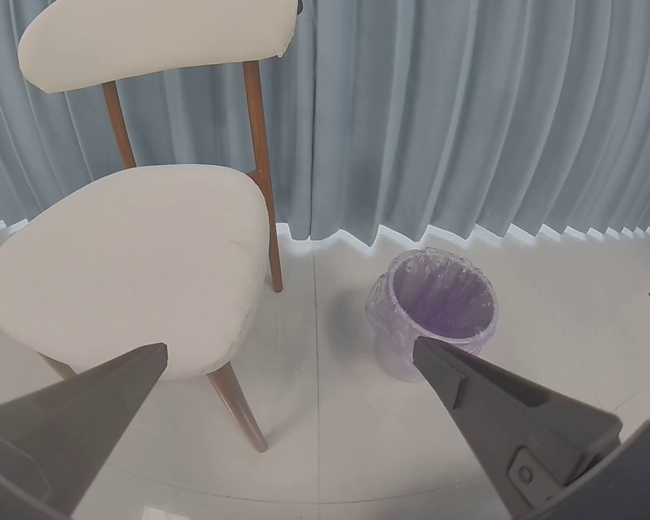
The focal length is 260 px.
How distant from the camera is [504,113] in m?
0.640

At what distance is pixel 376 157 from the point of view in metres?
0.710

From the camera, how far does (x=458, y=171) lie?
2.745ft

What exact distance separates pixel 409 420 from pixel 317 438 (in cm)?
20.4

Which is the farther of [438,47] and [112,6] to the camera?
[438,47]

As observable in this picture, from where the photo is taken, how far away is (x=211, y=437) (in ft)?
1.580

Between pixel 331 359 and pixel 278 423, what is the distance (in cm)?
19.4

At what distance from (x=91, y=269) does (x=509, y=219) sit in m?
1.199

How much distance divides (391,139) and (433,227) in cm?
49.6

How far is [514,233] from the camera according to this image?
1.049m

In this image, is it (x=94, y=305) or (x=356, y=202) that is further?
(x=356, y=202)

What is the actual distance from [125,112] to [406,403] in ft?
3.476

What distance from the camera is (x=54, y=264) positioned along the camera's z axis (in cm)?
21.4

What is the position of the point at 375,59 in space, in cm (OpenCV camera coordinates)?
(14.9, -50.7, 56.0)

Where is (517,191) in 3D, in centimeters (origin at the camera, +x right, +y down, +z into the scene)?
(70.9, -21.9, 83.9)

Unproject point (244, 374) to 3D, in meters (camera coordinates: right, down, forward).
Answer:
(-0.181, 0.277, 0.593)

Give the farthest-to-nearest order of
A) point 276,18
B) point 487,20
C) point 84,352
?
point 487,20 > point 276,18 > point 84,352

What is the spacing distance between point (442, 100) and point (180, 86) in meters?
0.716

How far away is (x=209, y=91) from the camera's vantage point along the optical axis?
586 millimetres

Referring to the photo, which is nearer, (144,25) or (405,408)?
(144,25)

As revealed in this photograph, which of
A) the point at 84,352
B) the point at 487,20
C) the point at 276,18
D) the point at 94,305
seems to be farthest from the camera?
the point at 487,20

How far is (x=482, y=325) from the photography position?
46.1cm

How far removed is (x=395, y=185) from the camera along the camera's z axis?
2.887 ft
